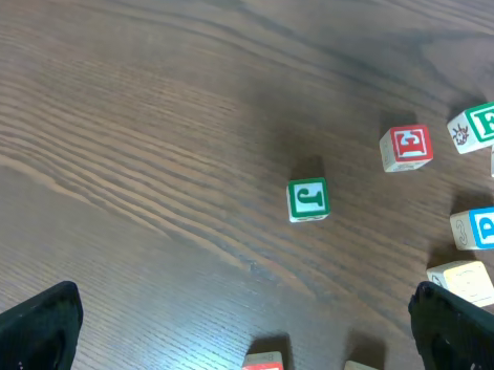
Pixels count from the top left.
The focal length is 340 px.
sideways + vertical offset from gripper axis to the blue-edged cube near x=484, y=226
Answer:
18.1 centimetres to the right, then 6.9 centimetres down
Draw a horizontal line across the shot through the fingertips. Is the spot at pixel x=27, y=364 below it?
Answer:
yes
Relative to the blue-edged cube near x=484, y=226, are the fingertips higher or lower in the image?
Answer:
lower
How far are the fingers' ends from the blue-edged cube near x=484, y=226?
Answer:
~24.1 centimetres
